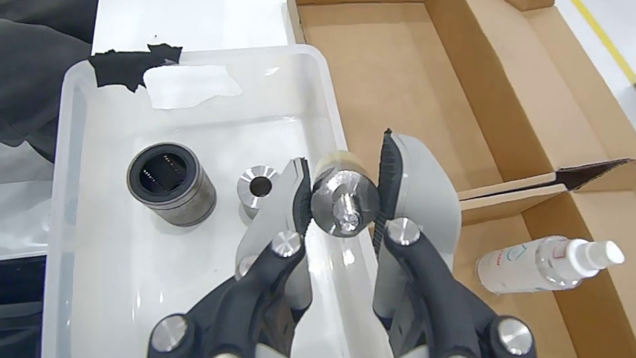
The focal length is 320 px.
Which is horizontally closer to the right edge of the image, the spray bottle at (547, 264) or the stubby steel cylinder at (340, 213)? the spray bottle
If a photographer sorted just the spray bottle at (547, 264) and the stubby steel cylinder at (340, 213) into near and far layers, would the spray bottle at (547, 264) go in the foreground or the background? the background
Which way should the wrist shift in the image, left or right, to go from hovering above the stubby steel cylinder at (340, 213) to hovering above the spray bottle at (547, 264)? right
